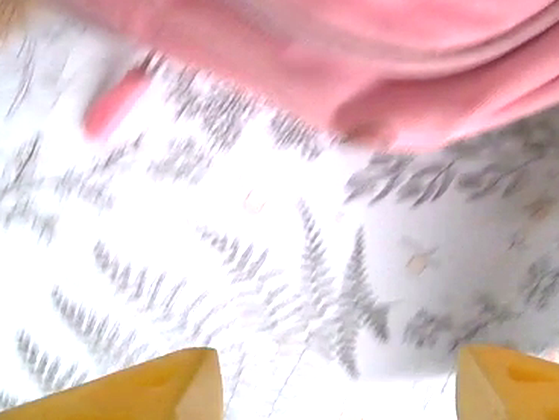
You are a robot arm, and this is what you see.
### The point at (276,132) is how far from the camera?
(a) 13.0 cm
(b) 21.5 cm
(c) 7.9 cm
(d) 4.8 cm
b

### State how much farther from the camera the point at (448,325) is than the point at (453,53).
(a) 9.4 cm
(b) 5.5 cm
a

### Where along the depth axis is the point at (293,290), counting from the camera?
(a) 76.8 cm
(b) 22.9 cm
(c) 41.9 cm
b

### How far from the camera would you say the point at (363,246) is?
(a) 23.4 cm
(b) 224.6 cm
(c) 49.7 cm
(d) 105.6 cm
a

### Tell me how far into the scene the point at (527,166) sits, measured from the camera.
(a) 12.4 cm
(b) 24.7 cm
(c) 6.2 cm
b

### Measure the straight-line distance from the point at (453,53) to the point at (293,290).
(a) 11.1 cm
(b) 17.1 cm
a

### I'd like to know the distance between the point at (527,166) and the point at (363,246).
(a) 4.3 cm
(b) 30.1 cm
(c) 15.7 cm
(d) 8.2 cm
d

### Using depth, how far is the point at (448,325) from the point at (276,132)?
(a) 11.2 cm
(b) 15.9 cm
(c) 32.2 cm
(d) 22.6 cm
a

